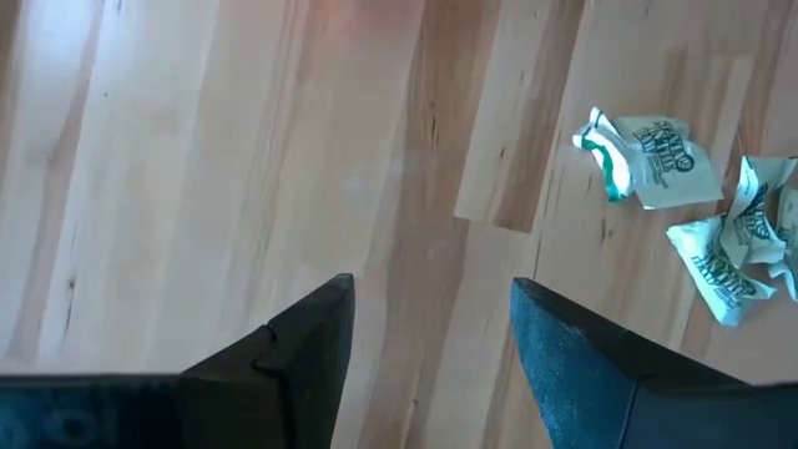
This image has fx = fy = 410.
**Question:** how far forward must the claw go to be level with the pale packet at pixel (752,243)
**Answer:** 3.3 inches.

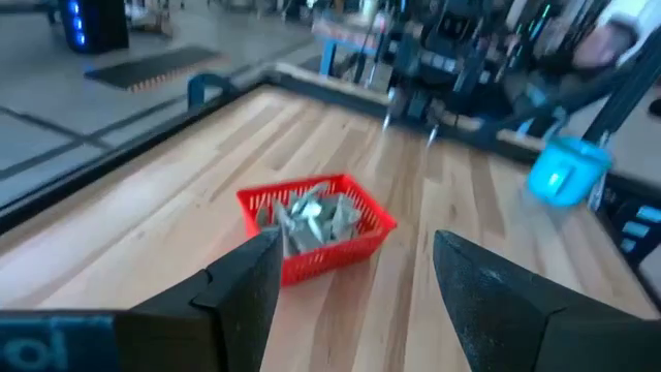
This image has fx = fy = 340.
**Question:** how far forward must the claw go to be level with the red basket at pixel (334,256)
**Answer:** 8.3 inches.

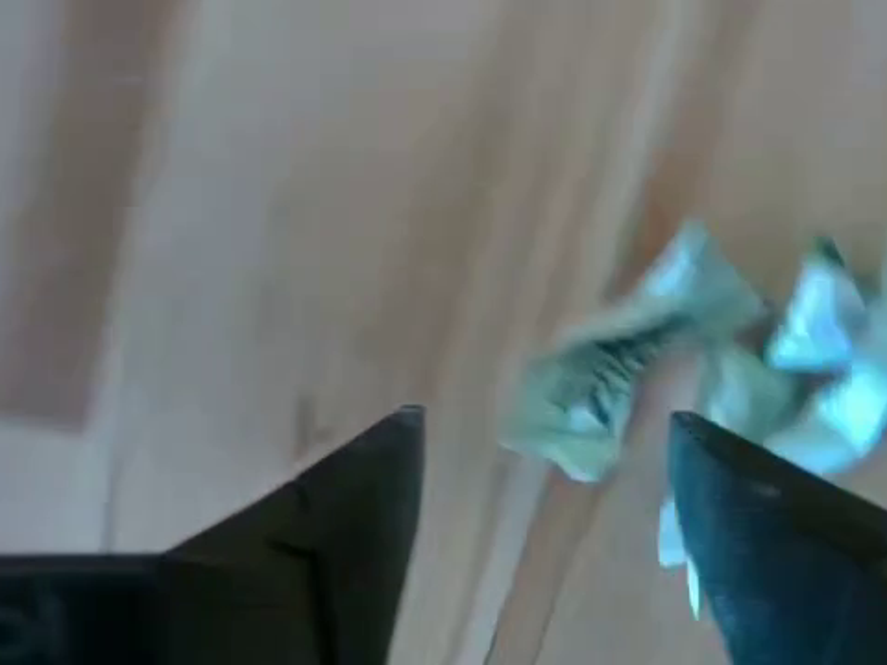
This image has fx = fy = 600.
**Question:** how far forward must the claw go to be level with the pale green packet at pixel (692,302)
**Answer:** 0.8 inches.

